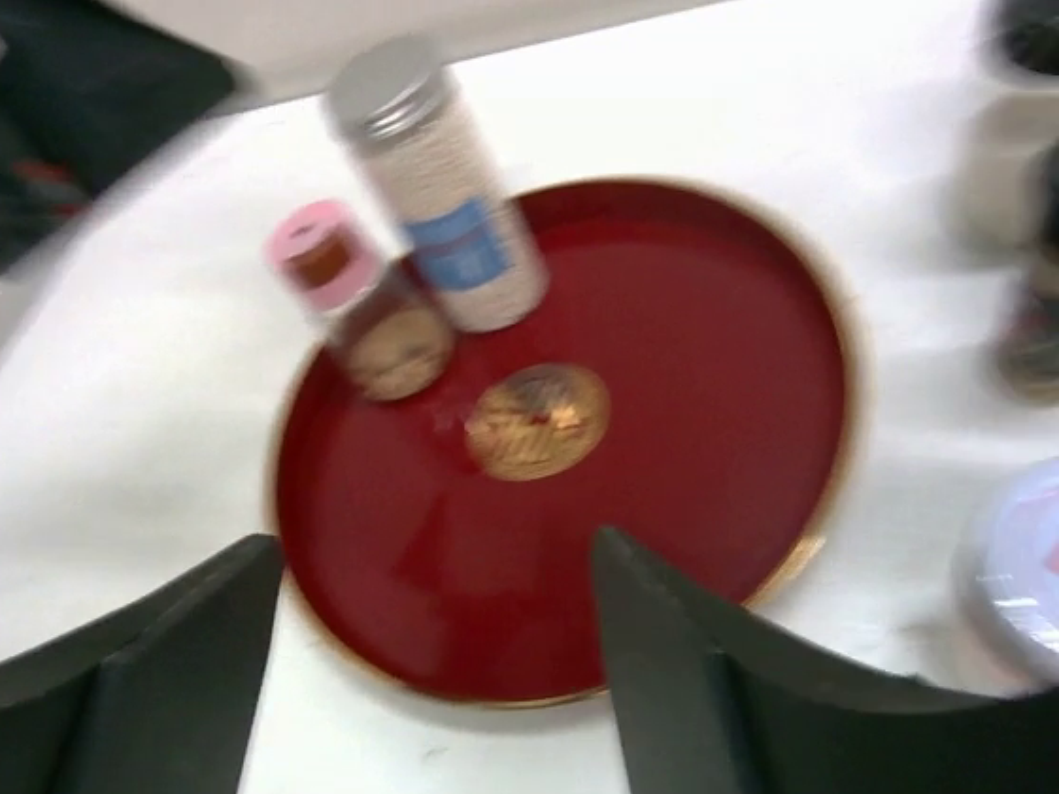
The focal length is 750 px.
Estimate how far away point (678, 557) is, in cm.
31.8
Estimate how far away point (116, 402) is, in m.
0.565
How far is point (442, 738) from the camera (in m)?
0.325
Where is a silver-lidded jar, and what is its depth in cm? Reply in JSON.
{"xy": [393, 104], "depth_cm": 31.5}
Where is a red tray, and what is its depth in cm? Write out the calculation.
Position in the image: (444, 572)
Edge pixels: (333, 634), (810, 268)
Apparent size = sqrt((810 - 333)^2 + (634 - 268)^2) = 601 px
Actual size: about 28.4 cm
Depth = focal length * actual size / apparent size = 750 * 28.4 / 601 = 35.4 cm
